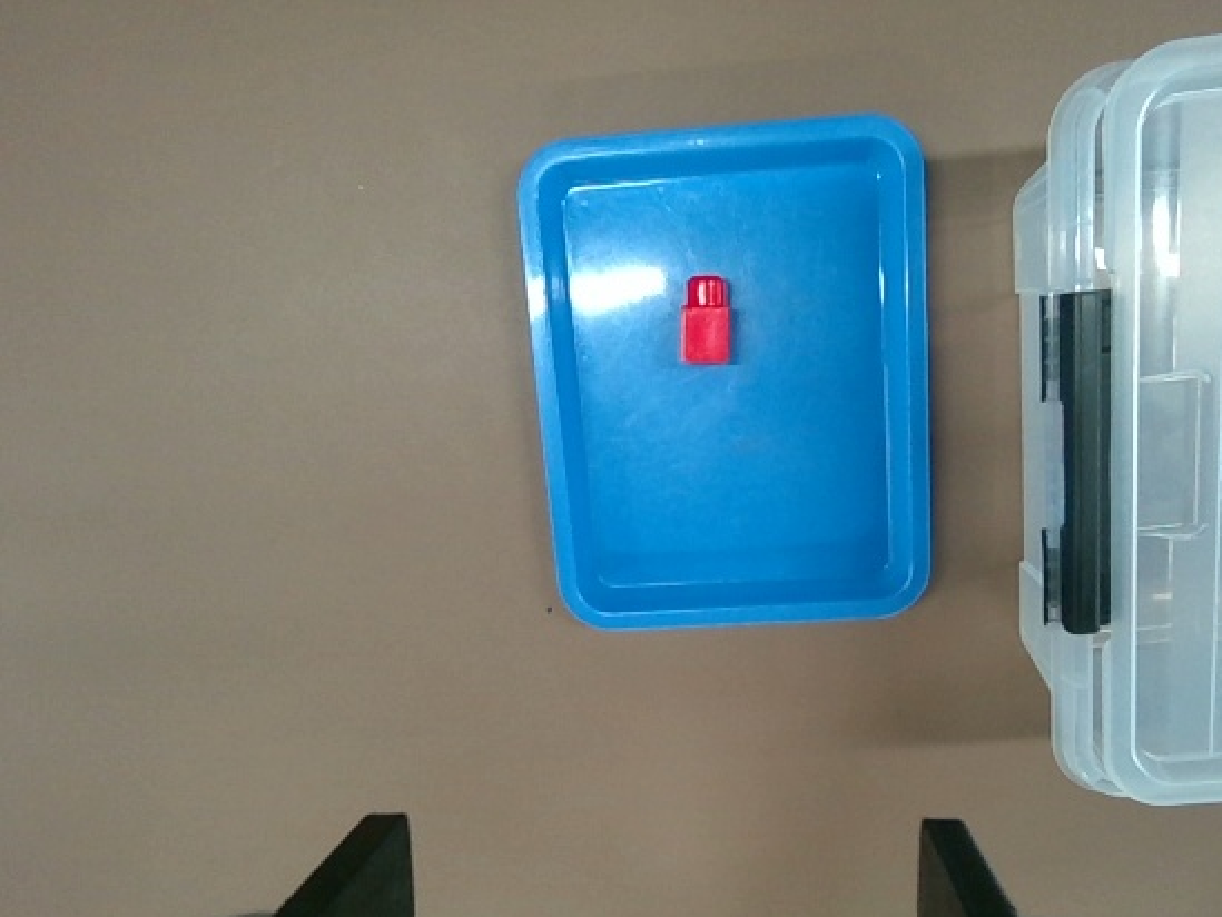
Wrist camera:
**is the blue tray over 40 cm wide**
No

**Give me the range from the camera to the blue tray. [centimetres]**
63.0

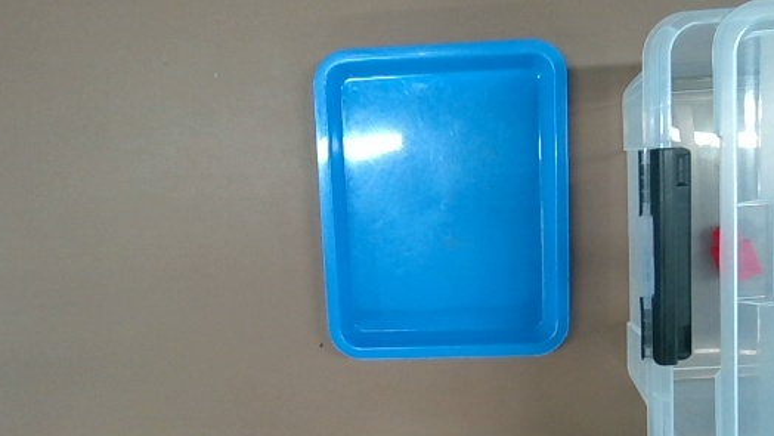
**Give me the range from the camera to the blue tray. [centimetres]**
63.1

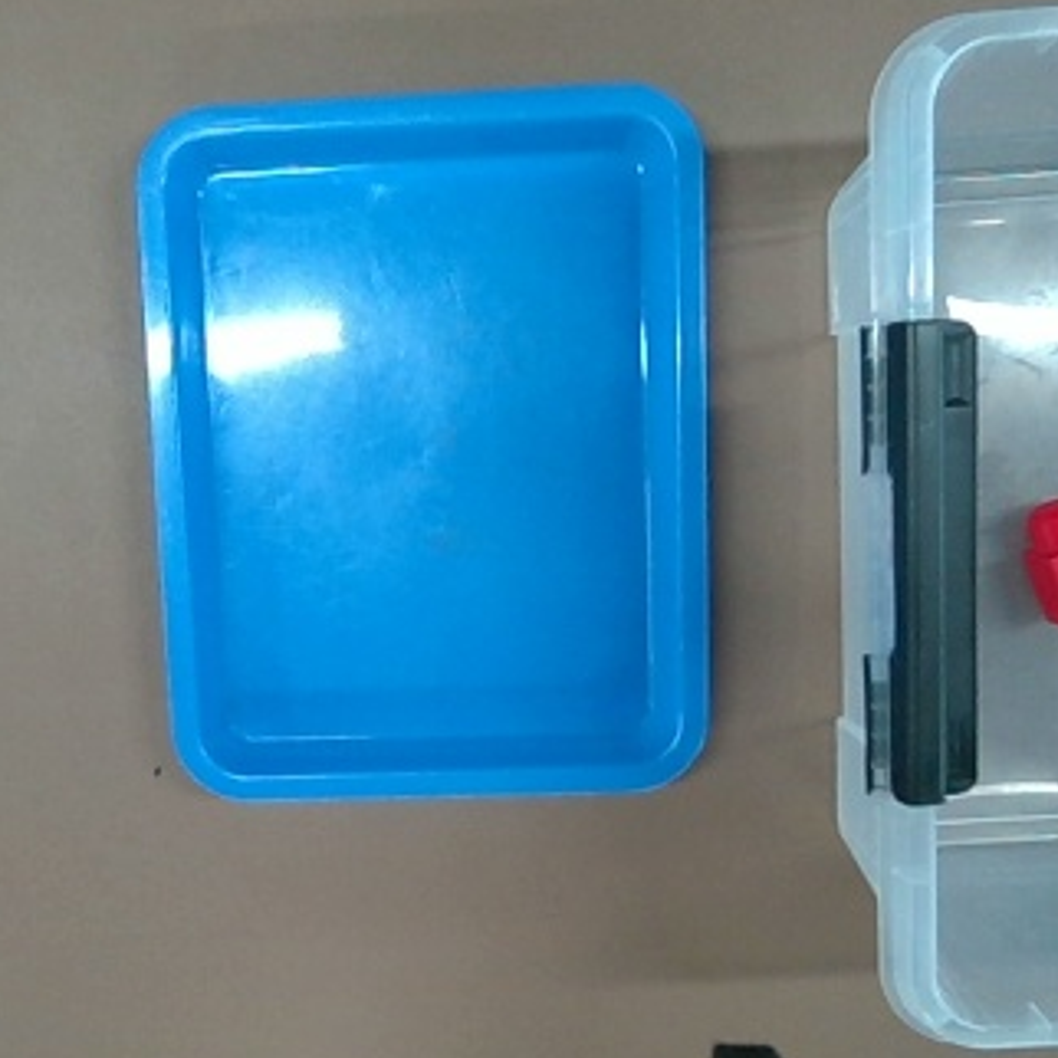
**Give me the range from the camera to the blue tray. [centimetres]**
62.7

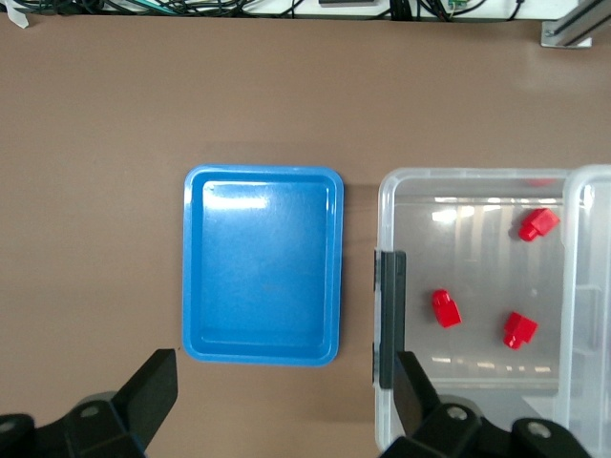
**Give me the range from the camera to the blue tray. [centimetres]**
64.6

